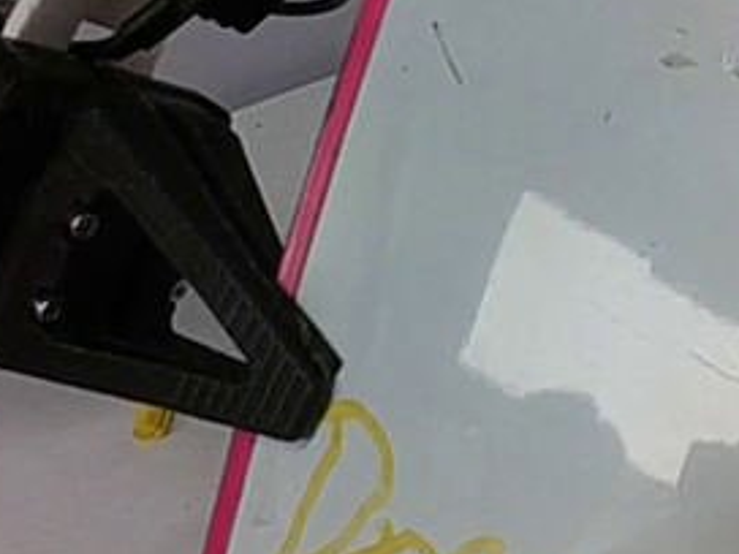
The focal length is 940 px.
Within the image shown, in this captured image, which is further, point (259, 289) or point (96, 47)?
point (96, 47)

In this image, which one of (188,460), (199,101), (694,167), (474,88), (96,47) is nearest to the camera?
(694,167)

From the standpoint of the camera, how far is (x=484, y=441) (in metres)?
0.18

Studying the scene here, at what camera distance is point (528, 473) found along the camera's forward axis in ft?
0.56

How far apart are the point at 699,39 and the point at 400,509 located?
108 mm

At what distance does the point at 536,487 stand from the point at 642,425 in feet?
0.08

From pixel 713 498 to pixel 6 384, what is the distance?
40.0 cm

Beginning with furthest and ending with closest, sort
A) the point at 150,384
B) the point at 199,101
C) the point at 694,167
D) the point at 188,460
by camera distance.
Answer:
the point at 188,460, the point at 199,101, the point at 150,384, the point at 694,167

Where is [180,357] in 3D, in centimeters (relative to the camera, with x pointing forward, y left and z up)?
(21.4, 4.4, -1.9)

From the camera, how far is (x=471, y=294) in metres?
0.18

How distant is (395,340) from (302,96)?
0.53m

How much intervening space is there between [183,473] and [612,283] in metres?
0.29

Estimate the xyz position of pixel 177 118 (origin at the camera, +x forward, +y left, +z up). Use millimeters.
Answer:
(224, 47, 38)

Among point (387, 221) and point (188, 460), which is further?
point (188, 460)

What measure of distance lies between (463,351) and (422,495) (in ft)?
0.10

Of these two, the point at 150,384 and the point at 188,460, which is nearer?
the point at 150,384

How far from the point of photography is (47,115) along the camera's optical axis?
0.636ft

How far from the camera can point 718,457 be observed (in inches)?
6.05

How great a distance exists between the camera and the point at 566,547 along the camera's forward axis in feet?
0.55

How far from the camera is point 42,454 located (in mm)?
427

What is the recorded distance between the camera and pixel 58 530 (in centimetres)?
39.2

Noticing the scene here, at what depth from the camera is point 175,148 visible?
20.6cm

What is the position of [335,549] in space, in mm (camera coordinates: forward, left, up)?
(194, 8, -58)
